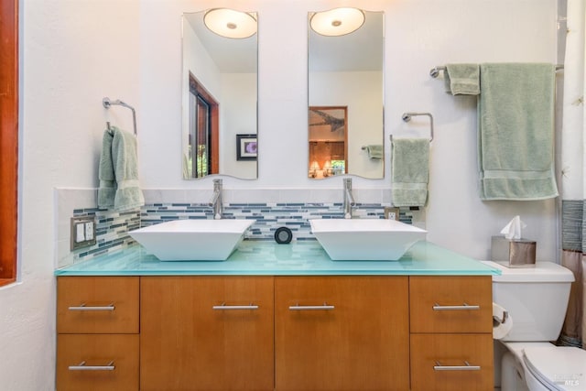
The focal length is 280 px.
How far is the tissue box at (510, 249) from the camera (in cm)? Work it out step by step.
Endpoints: (490, 249), (536, 255)
Actual size ≈ 23.2 cm
Apparent size = √((536 − 490)² + (255 − 249)²) = 46 px
Distance = focal length × actual size / apparent size = 280 × 23.2 / 46 = 141.2 cm
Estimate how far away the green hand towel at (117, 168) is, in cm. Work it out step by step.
Endpoints: (123, 129), (120, 212)
Actual size ≈ 37.6 cm
Apparent size = √((123 − 120)² + (212 − 129)²) = 83 px
Distance = focal length × actual size / apparent size = 280 × 37.6 / 83 = 126.8 cm
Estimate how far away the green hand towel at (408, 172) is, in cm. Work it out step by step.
Endpoints: (410, 138), (410, 207)
Actual size ≈ 37.7 cm
Apparent size = 207 − 138 = 69 px
Distance = focal length × actual size / apparent size = 280 × 37.7 / 69 = 153.0 cm
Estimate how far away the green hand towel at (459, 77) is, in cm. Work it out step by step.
Endpoints: (444, 79), (479, 79)
Actual size ≈ 18.8 cm
Apparent size = 479 − 444 = 35 px
Distance = focal length × actual size / apparent size = 280 × 18.8 / 35 = 150.4 cm
